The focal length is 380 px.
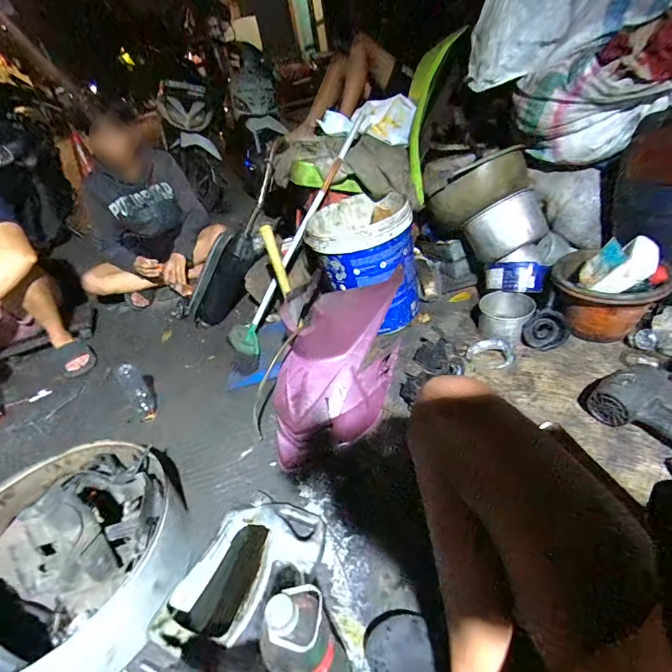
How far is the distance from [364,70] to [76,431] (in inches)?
75.18

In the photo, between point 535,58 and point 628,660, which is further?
point 535,58

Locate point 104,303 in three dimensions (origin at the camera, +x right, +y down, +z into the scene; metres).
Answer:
(-1.024, -0.144, 1.695)

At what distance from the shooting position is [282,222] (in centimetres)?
228.9

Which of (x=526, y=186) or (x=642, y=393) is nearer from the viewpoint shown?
(x=642, y=393)

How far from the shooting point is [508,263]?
1109mm

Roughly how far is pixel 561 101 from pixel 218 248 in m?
1.084

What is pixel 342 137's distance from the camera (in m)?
1.214

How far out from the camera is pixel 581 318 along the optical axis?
961mm

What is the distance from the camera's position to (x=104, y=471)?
2.779 ft

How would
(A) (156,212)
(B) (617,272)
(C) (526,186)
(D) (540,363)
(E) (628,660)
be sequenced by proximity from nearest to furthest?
1. (E) (628,660)
2. (B) (617,272)
3. (D) (540,363)
4. (C) (526,186)
5. (A) (156,212)

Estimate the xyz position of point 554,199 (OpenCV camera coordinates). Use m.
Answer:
(0.647, -0.404, 1.136)

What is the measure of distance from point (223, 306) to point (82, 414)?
570 millimetres

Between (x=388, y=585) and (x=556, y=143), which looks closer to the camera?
(x=388, y=585)

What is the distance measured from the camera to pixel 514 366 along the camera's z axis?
0.982 meters

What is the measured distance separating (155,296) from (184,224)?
0.348 m

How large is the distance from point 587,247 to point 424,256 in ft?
1.675

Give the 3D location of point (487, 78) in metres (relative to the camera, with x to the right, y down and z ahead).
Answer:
(0.425, -0.723, 1.078)

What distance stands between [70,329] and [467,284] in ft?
4.947

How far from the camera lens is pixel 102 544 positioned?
675mm

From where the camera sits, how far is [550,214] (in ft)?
3.778

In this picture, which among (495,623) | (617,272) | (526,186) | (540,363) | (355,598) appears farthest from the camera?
(526,186)

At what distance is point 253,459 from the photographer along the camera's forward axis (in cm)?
95.1
